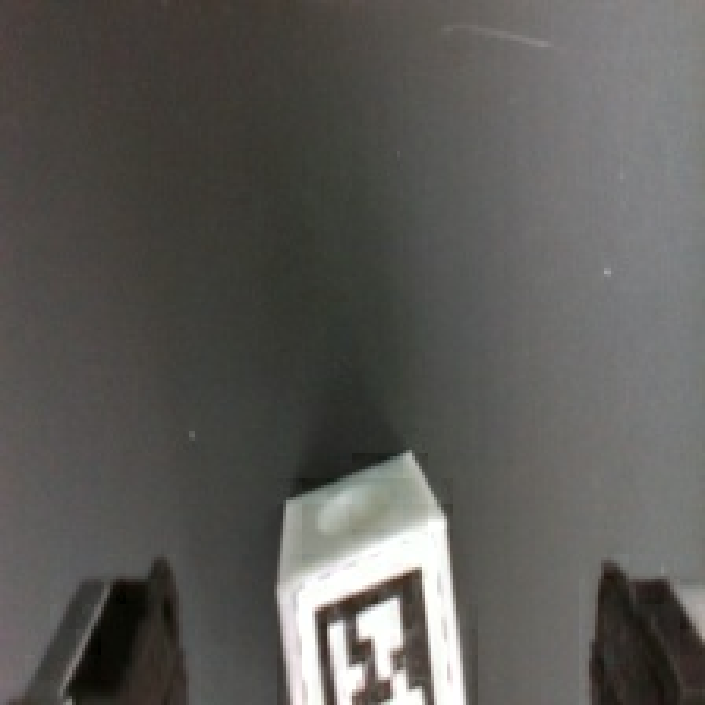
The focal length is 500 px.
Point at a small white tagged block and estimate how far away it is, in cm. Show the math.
Location: (366, 596)
Edge pixels: (277, 596), (452, 577)
Apparent span = √((452 − 277)² + (596 − 577)²) = 176 px
Actual span ≈ 3.1 cm
Distance = focal length × actual span ÷ apparent span = 500 × 3.1 ÷ 176 = 8.8 cm
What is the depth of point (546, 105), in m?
0.117
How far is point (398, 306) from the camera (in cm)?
11.6
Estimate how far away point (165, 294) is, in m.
0.111
